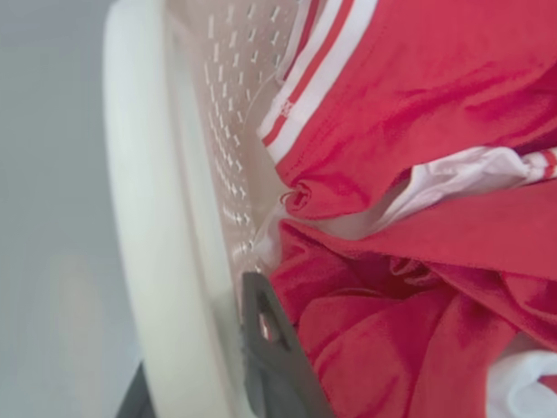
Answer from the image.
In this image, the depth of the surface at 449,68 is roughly 15.8 centimeters.
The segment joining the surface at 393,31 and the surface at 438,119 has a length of 3.6 centimeters.
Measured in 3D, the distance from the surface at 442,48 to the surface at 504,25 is 2.3 centimeters.
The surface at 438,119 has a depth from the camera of 16.7 centimeters.
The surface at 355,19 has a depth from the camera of 14.5 centimeters.
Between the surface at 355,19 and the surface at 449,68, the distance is 3.7 centimeters.
